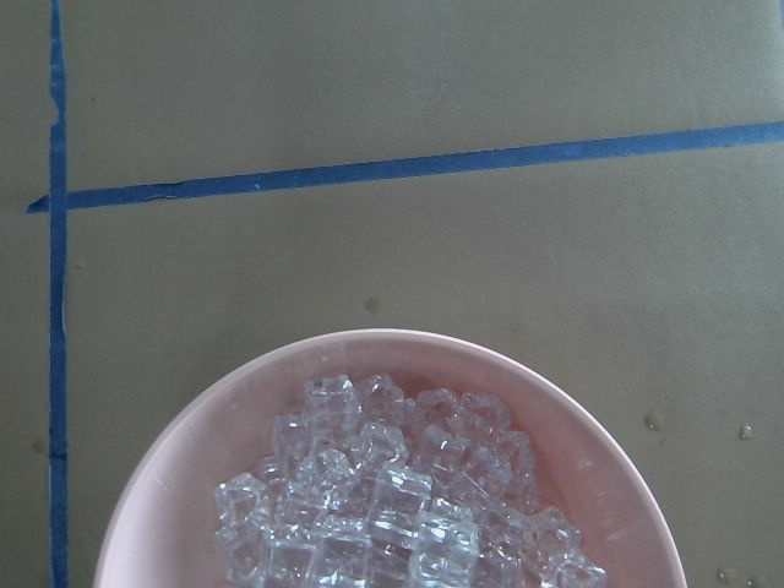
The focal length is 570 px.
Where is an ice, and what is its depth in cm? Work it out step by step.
Location: (401, 493)
Edges: (385, 540), (409, 468)
Span in pixels = √((409 - 385)² + (540 - 468)²) = 76 px
True span ≈ 3.2 cm
Distance = focal length · true span / span in pixels = 570 · 3.2 / 76 = 24.0 cm
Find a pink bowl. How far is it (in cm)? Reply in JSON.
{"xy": [159, 542], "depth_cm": 22.4}
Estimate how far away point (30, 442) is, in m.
0.31
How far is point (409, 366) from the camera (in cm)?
24.3
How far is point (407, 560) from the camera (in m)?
0.24
